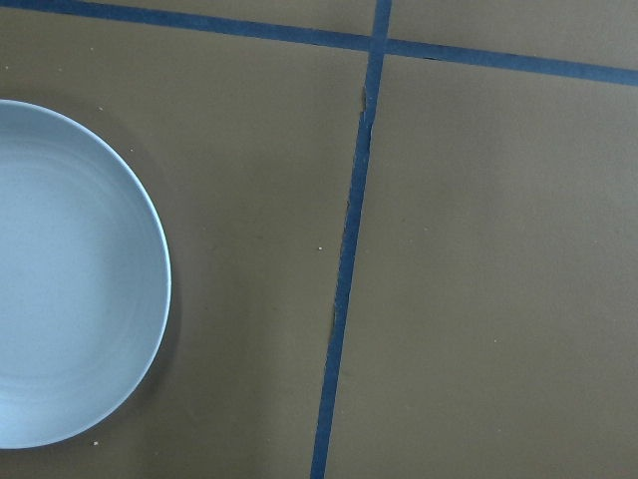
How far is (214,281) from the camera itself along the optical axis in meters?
0.32

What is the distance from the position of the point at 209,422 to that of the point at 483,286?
21.4cm

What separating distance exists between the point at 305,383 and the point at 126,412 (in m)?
0.13

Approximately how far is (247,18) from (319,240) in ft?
0.51

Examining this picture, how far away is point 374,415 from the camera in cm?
32.4

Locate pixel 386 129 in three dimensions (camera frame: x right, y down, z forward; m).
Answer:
(0.045, -0.073, 0.309)

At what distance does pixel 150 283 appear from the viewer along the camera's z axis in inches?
11.95

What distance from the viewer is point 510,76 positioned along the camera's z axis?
1.004ft

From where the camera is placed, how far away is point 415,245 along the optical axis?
12.41 inches

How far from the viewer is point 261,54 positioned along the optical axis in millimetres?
306

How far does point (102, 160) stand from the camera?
296 millimetres

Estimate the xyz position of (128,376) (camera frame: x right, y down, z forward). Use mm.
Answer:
(-125, 91, 302)

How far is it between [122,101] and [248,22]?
100 millimetres

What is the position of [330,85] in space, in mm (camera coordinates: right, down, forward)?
(8, -102, 307)

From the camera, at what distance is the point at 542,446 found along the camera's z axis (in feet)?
1.07

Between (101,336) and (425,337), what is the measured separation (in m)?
0.22

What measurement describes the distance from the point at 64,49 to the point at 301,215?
194 mm

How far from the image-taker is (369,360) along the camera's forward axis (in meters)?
0.32
